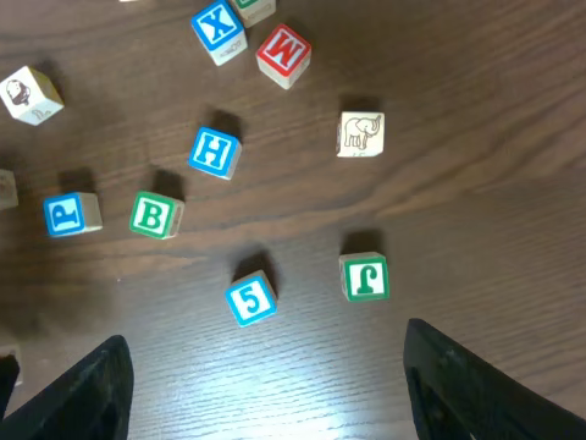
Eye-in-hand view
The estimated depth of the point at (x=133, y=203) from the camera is 32 centimeters.
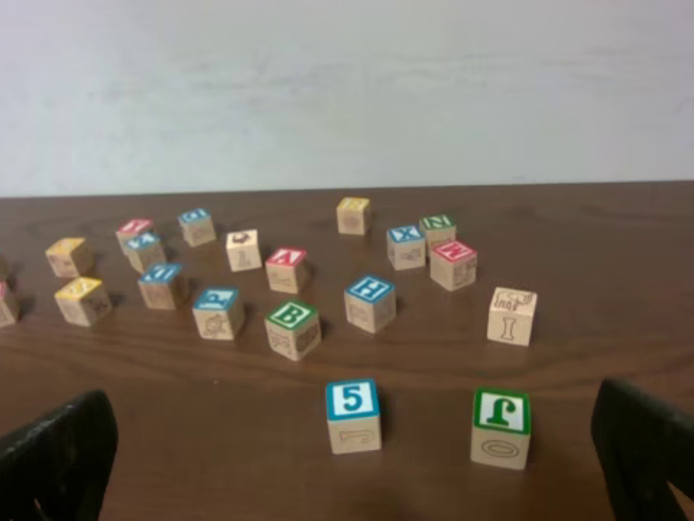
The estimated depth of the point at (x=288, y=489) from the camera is 27 centimeters.
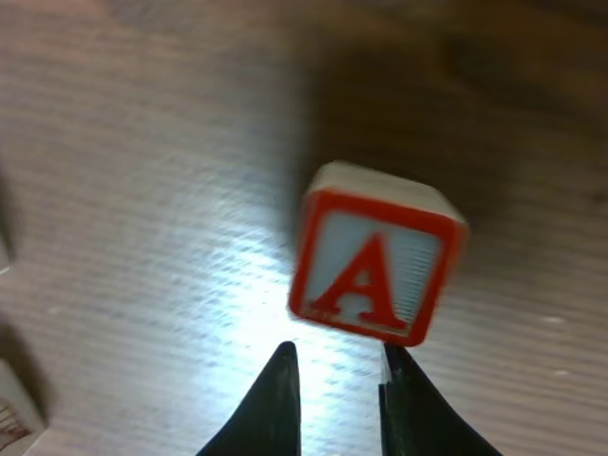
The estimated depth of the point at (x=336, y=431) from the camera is 13 centimeters.
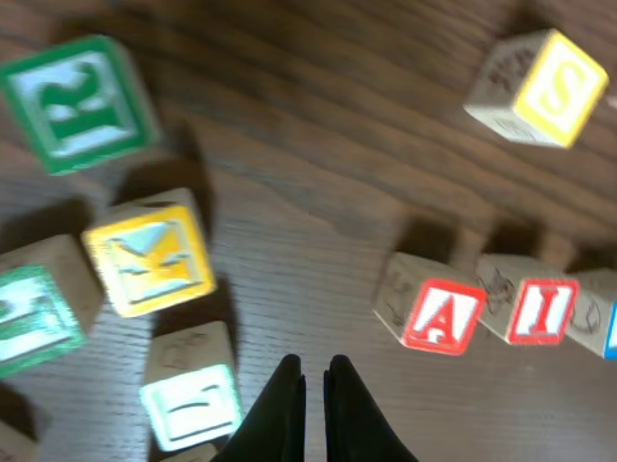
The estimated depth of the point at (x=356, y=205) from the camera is 17 centimeters.
